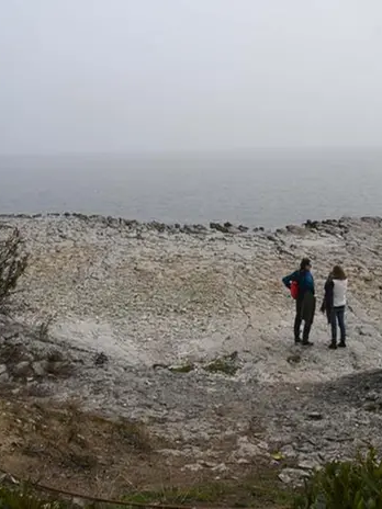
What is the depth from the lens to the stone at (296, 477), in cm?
644.7
